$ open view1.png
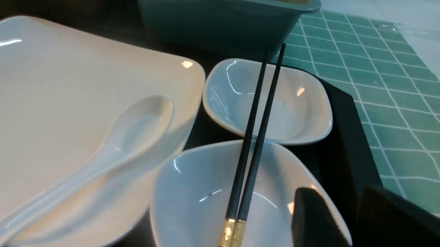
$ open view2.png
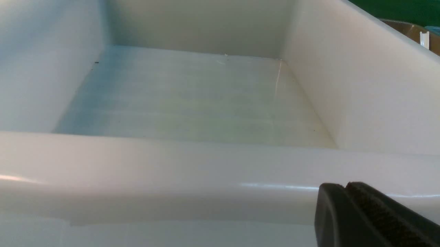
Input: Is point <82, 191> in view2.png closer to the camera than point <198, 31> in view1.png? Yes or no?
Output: yes
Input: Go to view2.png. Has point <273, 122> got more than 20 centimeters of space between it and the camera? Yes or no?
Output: yes
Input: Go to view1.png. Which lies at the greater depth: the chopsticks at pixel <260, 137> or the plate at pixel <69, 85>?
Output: the plate
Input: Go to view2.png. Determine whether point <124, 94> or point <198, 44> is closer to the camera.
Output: point <124, 94>
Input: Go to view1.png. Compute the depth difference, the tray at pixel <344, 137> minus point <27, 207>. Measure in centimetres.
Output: approx. 7.4 centimeters
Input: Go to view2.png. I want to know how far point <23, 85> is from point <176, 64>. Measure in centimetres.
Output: approx. 26.5 centimeters
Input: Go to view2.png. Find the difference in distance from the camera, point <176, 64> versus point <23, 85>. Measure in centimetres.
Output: approx. 23.0 centimeters
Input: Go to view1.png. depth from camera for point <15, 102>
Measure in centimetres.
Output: approx. 28.9 centimeters
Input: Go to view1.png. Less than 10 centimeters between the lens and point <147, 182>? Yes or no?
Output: no
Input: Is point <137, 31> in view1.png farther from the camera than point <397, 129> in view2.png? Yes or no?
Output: yes
